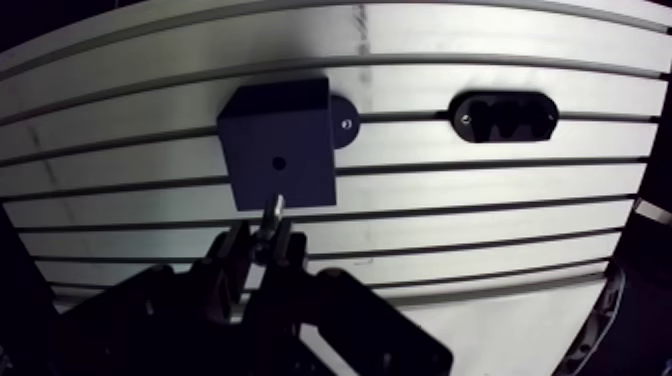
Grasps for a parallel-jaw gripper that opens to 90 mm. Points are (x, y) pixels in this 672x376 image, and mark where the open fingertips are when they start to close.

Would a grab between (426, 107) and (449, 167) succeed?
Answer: No

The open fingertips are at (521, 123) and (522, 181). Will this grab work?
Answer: No

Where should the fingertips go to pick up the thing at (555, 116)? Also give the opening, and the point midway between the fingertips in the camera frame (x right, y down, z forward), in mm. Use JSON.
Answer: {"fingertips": [[505, 82], [509, 145]], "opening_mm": 59, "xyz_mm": [150, -71, 297]}

